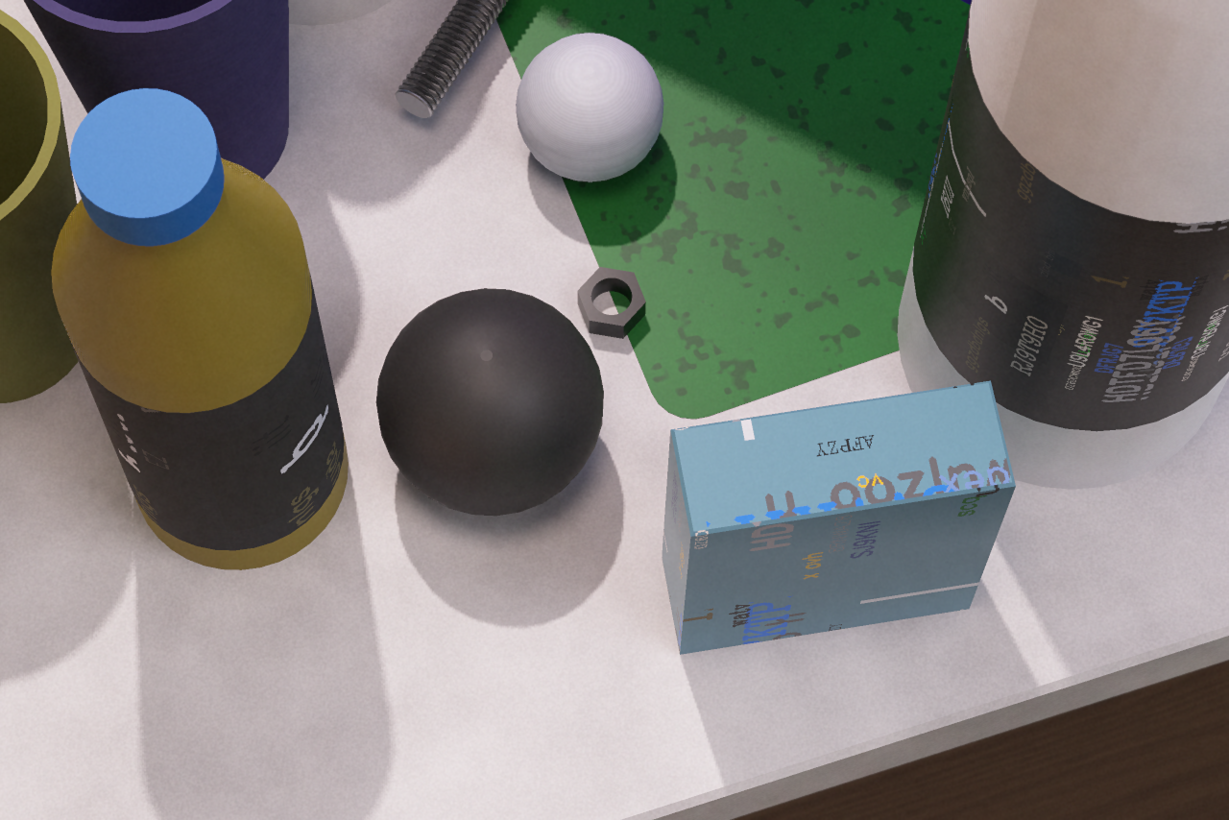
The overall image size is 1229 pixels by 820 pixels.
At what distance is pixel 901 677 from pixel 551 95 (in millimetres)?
177

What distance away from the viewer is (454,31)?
77.2 cm

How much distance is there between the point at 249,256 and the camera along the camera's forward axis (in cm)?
60.9

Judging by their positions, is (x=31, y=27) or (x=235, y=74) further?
(x=31, y=27)

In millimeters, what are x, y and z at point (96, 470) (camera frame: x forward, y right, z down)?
(742, -136, 16)

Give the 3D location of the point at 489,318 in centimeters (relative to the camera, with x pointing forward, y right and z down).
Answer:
(69.9, -3.1, -2.3)

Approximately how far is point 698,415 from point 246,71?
149mm

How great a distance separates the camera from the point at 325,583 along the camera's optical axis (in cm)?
73.0

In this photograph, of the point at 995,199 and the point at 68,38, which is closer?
the point at 995,199

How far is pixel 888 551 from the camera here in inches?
26.60

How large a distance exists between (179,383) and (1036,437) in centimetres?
22.3

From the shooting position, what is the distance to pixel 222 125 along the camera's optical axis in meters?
0.73

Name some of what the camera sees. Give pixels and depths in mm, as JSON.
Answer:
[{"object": "nut", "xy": [612, 284], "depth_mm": 759}, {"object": "box", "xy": [832, 516], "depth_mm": 646}]

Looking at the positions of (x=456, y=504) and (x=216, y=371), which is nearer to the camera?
(x=216, y=371)

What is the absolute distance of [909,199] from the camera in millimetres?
775

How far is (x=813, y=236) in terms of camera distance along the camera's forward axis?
770 millimetres

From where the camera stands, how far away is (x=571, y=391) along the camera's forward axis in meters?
0.70
